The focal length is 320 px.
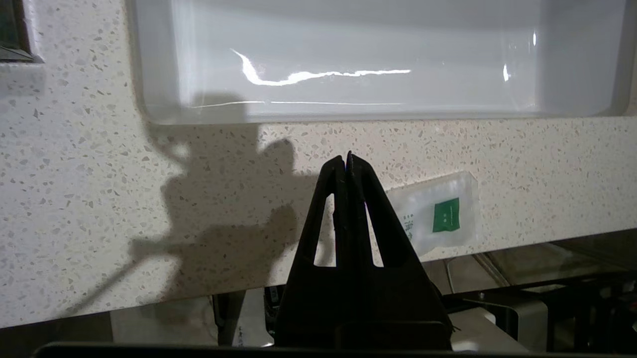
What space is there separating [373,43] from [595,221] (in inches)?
12.56

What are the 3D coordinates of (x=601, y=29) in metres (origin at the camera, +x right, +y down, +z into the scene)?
(0.319, -0.174, 0.357)

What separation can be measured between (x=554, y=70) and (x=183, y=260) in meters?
0.482

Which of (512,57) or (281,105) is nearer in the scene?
(281,105)

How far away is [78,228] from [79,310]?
6.2cm

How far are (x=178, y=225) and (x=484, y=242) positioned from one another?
0.285m

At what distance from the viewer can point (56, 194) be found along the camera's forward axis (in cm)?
22.4

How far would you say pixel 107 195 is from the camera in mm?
232

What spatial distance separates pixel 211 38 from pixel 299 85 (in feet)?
0.320

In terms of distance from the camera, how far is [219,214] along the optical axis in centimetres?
25.4

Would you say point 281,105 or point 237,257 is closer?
point 237,257

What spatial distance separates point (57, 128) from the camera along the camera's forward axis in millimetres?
219

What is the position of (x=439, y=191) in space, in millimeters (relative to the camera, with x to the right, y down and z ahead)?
(108, 6, 287)

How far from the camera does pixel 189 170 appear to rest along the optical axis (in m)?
0.243

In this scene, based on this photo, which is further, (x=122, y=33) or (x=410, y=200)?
(x=410, y=200)

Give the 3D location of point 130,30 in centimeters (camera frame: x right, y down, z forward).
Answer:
(-12.5, -10.3, 21.4)

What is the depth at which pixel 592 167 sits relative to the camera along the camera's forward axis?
0.338m

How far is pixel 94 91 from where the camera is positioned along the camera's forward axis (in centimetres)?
22.1

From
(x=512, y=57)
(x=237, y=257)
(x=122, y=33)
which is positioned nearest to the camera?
(x=122, y=33)

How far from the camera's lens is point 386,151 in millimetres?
279

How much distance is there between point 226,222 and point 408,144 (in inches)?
6.61

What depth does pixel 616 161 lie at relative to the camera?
0.344m

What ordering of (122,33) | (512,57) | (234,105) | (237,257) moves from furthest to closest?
1. (512,57)
2. (234,105)
3. (237,257)
4. (122,33)
